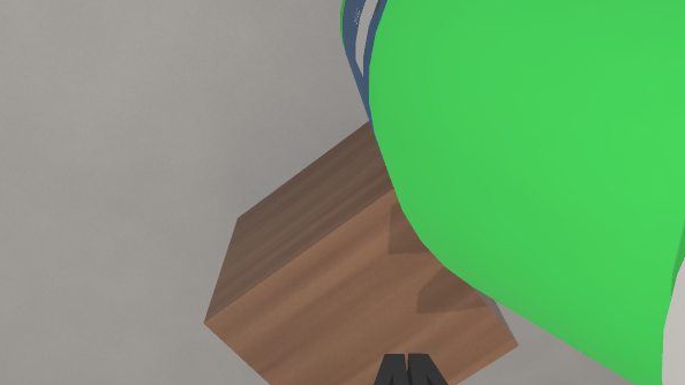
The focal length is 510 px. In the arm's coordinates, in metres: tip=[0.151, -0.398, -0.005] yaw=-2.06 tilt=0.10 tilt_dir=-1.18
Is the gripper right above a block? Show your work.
Block: pixel (345, 291)
Going straight down, the gripper lands at: (395, 320)
Gap right in the picture ≈ -0.011 m
Gap up in the picture ≈ 0.009 m
Picture right, in the arm's axes = (cos(yaw), sin(yaw)) = (cos(-2.06), sin(-2.06)) = (-0.470, -0.883)
Picture up, in the arm's axes = (-sin(yaw), cos(yaw)) = (0.883, -0.470)
Move = gap right × picture right + gap up × picture up = -0.011 × (-0.470, -0.883) + 0.009 × (0.883, -0.470) = (0.013, 0.005) m
Goal = tip + move = (0.151, -0.398) + (0.013, 0.005) = (0.164, -0.393) m
Length of the move = √(0.013² + 0.005²) = 0.014 m
Lined up (within 0.02 m)? 0.014 < 0.02, so yes
